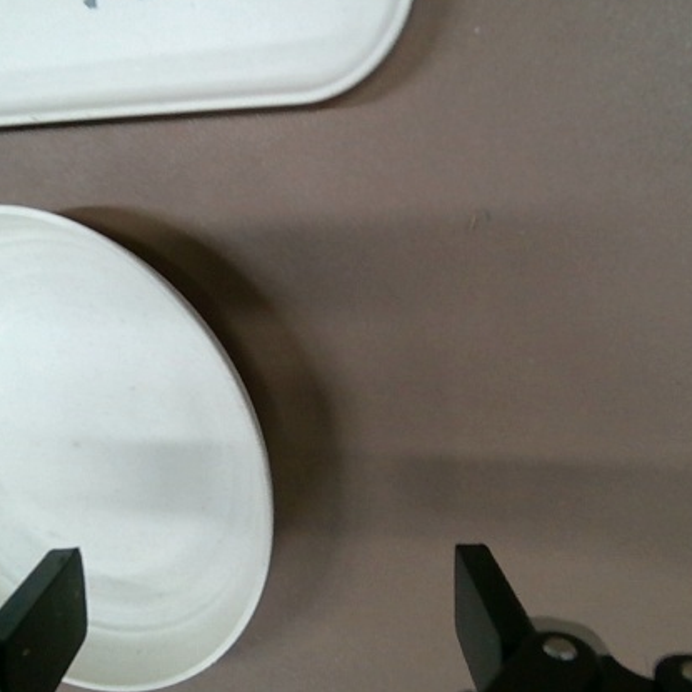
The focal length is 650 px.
Measured sideways from the fingers, the position of the plate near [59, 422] is 9.5 centimetres left.
Aiming the end effector at the tray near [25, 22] requires, in the camera image, a move up.
The side of the gripper that the tray is on is the left.
The approach depth from the fingertips to the plate is about 10.9 centimetres.
In the wrist view, the vertical jog that puts the tool tip in line with the plate is 0.6 centimetres up.
